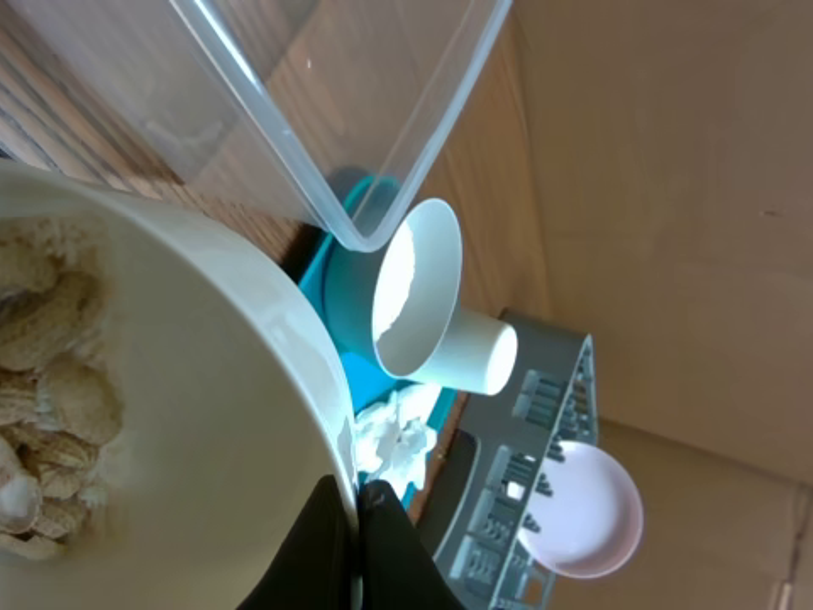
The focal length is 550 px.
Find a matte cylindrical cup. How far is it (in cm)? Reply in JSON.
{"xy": [471, 363], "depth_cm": 41.2}
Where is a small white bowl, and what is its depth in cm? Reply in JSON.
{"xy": [583, 544], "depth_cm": 78.2}
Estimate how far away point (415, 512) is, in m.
0.604
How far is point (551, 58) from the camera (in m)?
0.519
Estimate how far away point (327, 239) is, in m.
0.316
